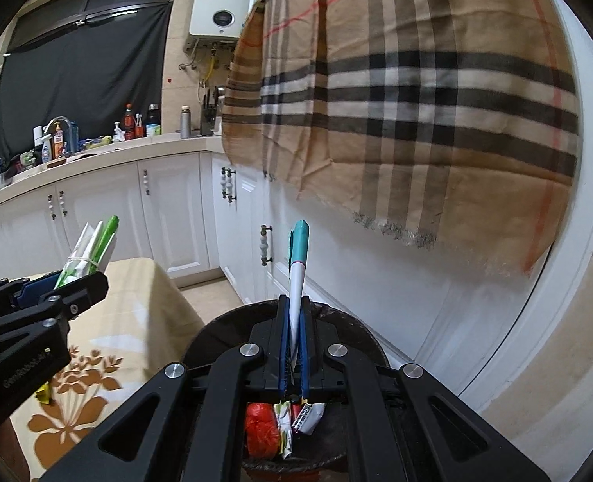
- Where along the depth axis is the surface at [396, 248], counting from the camera in centimetres? Leave out the unit.
= 30.8
- Using depth, how far is the flat white-and-teal packet at pixel [298, 261] from the red bag at pixel [260, 425] in centimetres? Leave out the unit.
= 28.7
- Guess how far the red bag at pixel [260, 425] is from the lens. [centimetres] Leave out the unit.
= 26.2
- How far from the camera would you say the flat white-and-teal packet at pixel [298, 261] is in centimetres? Leave out the unit.
= 12.7
